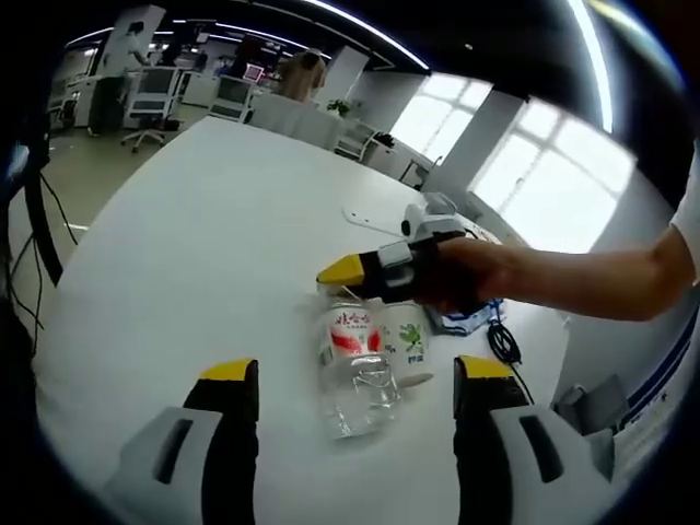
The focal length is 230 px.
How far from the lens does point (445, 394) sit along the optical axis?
25.0 centimetres

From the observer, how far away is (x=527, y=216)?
6.737 feet

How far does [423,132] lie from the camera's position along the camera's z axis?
11.584ft

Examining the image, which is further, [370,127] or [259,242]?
[370,127]

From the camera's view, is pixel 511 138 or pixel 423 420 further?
pixel 511 138

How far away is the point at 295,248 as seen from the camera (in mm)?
329

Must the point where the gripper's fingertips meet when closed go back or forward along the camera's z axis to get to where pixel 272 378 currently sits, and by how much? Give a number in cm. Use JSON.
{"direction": "forward", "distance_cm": 5.0}

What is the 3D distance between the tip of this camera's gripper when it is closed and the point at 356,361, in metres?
0.058

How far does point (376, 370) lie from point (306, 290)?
14.1cm

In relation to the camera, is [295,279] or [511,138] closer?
[295,279]

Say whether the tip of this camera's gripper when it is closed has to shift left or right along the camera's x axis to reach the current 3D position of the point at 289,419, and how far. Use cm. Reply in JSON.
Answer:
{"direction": "left", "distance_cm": 5.3}

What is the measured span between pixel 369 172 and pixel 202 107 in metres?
4.947

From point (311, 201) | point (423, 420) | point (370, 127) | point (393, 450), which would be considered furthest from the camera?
point (370, 127)

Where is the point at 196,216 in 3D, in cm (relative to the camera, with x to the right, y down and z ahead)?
(-22.6, -6.3, 26.5)

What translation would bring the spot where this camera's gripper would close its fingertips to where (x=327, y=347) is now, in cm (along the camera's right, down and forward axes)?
(-2.3, 2.5, 6.6)

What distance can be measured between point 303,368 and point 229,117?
2733 millimetres

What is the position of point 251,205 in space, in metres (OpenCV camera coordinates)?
(-0.178, -0.094, 0.353)

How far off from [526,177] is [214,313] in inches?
119.37

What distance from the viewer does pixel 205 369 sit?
146 millimetres

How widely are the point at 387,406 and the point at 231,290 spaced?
0.193 metres

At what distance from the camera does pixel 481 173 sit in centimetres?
257.6

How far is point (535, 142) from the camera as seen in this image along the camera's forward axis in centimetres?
190.6

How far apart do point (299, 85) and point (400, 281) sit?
2.656 metres

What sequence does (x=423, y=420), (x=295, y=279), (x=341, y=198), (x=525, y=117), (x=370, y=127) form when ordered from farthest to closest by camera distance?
1. (x=370, y=127)
2. (x=525, y=117)
3. (x=341, y=198)
4. (x=295, y=279)
5. (x=423, y=420)

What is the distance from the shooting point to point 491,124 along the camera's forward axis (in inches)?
93.26

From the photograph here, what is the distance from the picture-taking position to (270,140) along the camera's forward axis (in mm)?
697

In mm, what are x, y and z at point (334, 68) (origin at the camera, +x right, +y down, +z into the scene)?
(-545, -4690, 4158)
